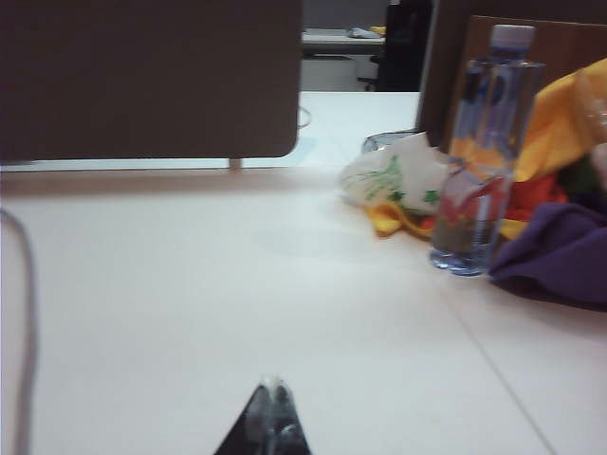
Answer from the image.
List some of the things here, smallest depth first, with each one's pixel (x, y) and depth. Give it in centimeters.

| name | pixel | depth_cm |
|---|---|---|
| clear plastic water bottle | [496, 101] | 37.8 |
| purple cloth | [562, 248] | 38.2 |
| white desk | [166, 297] | 40.2 |
| yellow cloth | [555, 139] | 45.7 |
| red cloth | [524, 196] | 48.4 |
| brown cardboard box | [564, 48] | 50.4 |
| white plastic bag | [409, 172] | 50.7 |
| red cloth | [427, 223] | 51.2 |
| yellow cloth | [387, 218] | 54.2 |
| dark desk divider panel | [80, 79] | 61.1 |
| black office chair | [400, 62] | 307.5 |
| white desk | [314, 41] | 343.6 |

